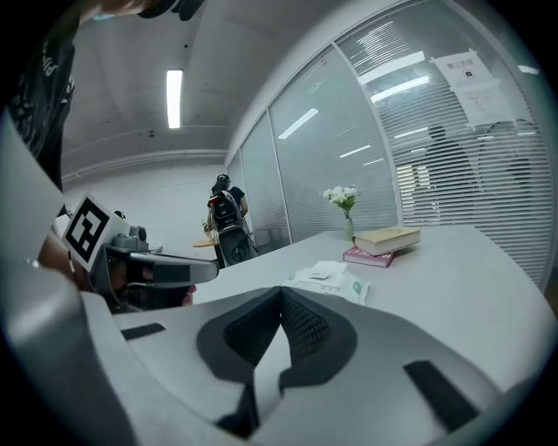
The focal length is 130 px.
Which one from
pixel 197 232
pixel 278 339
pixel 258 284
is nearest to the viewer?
pixel 278 339

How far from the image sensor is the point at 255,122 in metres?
1.727

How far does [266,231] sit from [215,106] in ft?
10.298

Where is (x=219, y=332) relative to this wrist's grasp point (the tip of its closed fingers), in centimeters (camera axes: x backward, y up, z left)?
(6.1, 0.5, 2.0)

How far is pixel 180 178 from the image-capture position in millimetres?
2878

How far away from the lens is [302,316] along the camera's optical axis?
72 millimetres

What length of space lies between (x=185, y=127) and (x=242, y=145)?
2001mm

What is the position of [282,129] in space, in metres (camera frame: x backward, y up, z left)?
(-1.329, 1.079, -0.016)

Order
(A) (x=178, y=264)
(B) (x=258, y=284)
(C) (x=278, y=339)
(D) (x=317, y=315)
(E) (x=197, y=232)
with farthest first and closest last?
(E) (x=197, y=232), (B) (x=258, y=284), (C) (x=278, y=339), (A) (x=178, y=264), (D) (x=317, y=315)

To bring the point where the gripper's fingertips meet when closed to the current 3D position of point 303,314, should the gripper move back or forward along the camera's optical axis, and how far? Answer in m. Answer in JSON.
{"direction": "back", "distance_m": 0.036}

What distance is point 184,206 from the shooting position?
291.8 centimetres

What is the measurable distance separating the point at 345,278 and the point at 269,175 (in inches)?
64.69

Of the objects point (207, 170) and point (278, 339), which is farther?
point (207, 170)

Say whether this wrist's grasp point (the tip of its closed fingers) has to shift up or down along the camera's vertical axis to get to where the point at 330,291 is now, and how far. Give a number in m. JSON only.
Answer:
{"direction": "down", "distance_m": 0.082}

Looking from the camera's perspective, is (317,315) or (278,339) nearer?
(317,315)

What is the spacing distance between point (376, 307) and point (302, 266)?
305 mm

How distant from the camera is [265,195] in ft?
6.143

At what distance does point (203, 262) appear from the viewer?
0.141 meters

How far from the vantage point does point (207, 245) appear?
168.9 centimetres

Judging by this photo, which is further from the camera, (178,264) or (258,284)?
(258,284)

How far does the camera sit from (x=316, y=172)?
1.088 metres

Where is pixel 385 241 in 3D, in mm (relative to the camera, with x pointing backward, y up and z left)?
(-345, -58, -327)

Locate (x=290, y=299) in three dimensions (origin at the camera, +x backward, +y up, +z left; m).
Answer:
(-0.089, -0.056, -0.007)

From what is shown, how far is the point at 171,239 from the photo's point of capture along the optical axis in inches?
105.92

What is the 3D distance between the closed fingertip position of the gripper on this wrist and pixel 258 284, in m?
0.341

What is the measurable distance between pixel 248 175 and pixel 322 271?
7.376 feet

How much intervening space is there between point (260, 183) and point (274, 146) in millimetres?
605
